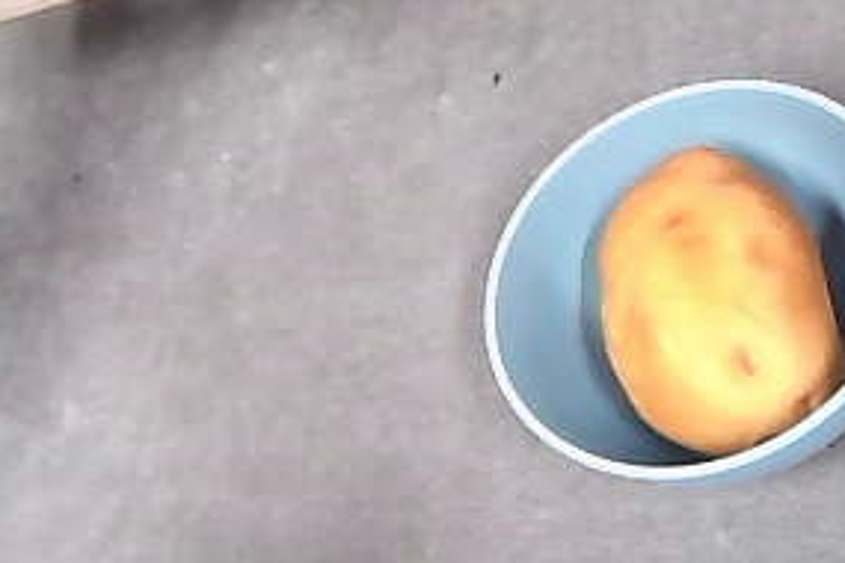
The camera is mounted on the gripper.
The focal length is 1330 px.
If a pan meant to centre the potato went the wrong way, which edge of the view would the potato drift toward, right or left?
a) right b) left

a

Does the potato fall inside the right half of the frame?
a) no b) yes

b

